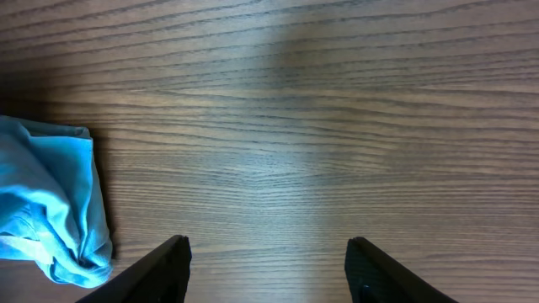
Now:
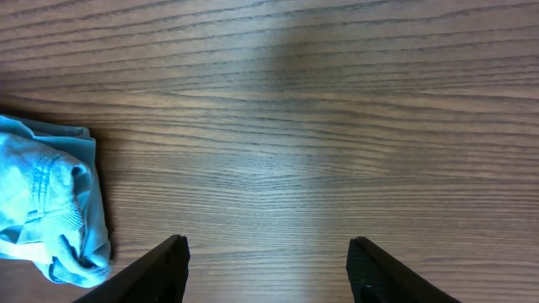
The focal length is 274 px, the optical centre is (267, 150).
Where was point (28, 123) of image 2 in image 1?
[25, 123]
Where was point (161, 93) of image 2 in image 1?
[160, 91]
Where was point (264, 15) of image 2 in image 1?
[263, 12]
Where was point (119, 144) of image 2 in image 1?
[119, 143]
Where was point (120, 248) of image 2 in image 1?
[122, 248]
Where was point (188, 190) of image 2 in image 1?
[188, 189]
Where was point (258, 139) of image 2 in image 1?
[258, 137]
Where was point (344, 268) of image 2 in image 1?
[343, 267]
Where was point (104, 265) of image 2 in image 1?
[105, 265]
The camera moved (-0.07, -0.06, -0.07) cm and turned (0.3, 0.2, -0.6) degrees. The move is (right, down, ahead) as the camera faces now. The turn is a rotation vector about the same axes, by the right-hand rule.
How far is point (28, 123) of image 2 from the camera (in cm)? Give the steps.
Match in image 1: (25, 123)
Lens distortion: small
Corrected for the turn = (25, 123) rotated by (-0.3, -0.2, 0.6) degrees = (24, 122)
Disparity in x = 24 - 28 = -4 px, too small to triangulate
Estimated depth ≈ 22.3 cm
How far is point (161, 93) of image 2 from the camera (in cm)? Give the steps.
Match in image 1: (160, 91)
Lens distortion: small
Corrected for the turn = (160, 91) rotated by (-0.3, -0.2, 0.6) degrees = (160, 91)
Disparity in y = 91 - 93 = -2 px, too small to triangulate
Estimated depth ≈ 20.8 cm
